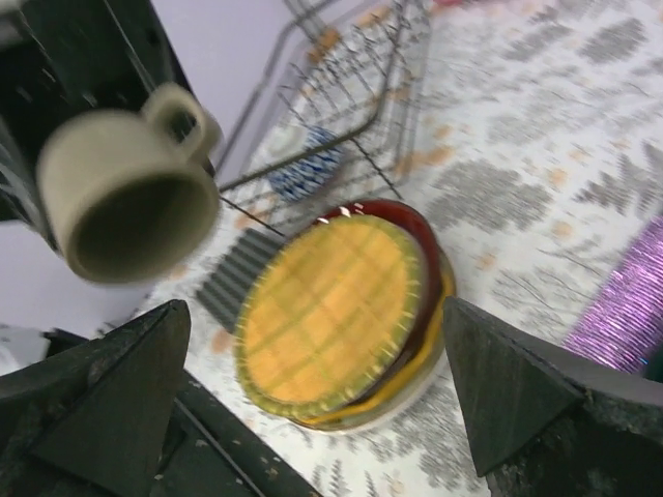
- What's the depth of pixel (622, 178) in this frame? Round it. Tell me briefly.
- Around 35 centimetres.
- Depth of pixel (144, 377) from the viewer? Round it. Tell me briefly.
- Depth: 11 centimetres.
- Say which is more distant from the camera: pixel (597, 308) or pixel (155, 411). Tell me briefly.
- Pixel (597, 308) sits farther back.
